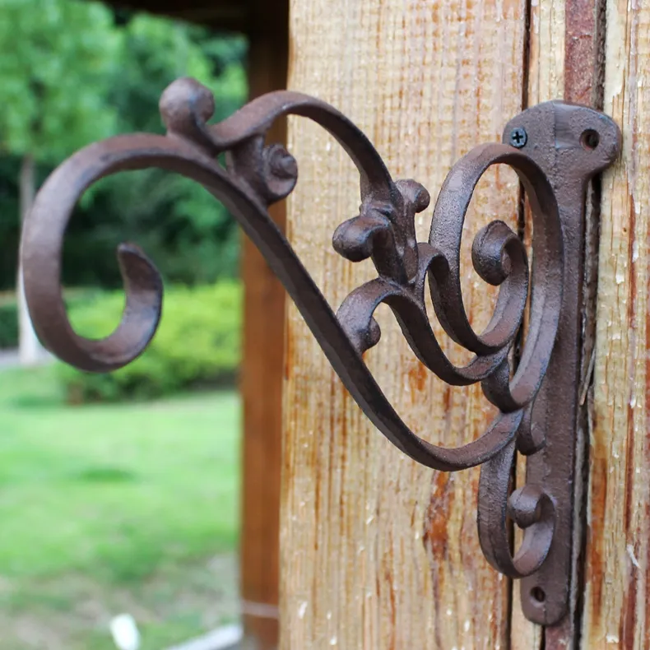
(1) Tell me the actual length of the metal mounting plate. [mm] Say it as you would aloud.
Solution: One hundred ninety-eight millimetres.
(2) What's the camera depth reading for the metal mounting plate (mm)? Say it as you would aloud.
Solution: Five hundred twenty-five millimetres.
